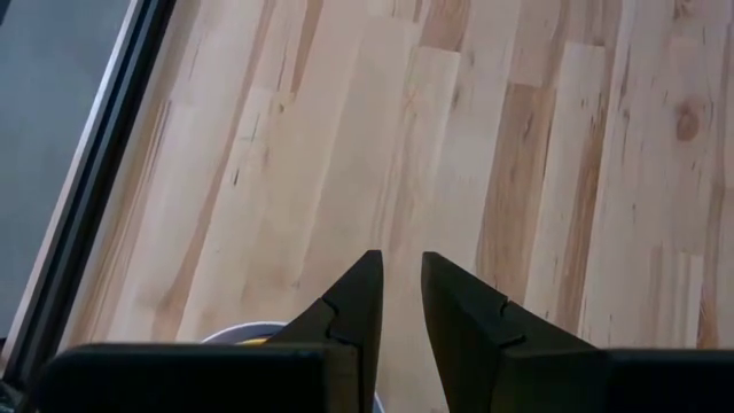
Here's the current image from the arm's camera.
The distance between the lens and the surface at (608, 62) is 32.4 cm.
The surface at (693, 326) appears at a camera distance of 28.4 cm.
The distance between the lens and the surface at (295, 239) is 30.9 cm.
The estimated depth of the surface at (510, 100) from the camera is 32.2 cm.
